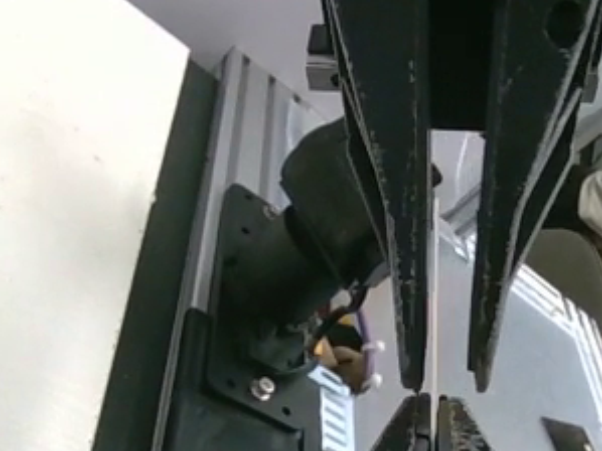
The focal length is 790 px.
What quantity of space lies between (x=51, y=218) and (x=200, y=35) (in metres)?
0.341

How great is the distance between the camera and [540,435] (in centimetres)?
69.8

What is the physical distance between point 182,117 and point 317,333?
0.211m

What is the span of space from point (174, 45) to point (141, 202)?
21.3 centimetres

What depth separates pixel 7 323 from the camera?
0.397 meters

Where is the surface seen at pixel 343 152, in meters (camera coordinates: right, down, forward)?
(0.025, -0.041, 0.456)

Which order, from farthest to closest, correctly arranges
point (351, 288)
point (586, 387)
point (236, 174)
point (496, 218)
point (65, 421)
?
point (586, 387) > point (236, 174) > point (351, 288) > point (65, 421) > point (496, 218)

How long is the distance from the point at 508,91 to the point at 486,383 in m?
0.066

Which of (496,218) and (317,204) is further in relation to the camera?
(317,204)

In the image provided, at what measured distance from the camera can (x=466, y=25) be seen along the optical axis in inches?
6.87

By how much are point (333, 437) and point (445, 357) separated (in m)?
0.201

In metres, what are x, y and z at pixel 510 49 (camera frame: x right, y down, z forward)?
(0.041, -0.034, 0.154)

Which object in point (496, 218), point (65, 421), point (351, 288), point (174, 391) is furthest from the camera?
point (351, 288)

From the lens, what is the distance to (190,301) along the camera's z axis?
489 mm

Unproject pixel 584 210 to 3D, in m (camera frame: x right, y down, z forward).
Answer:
(0.729, -0.044, 1.973)

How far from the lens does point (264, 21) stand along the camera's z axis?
752 millimetres

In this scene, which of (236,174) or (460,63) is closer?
(460,63)

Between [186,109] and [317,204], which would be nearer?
[317,204]

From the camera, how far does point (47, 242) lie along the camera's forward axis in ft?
1.472

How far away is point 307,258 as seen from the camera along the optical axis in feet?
1.583

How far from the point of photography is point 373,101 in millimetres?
167

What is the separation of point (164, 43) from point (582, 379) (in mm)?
564

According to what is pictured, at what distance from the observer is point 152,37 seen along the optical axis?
0.674 meters
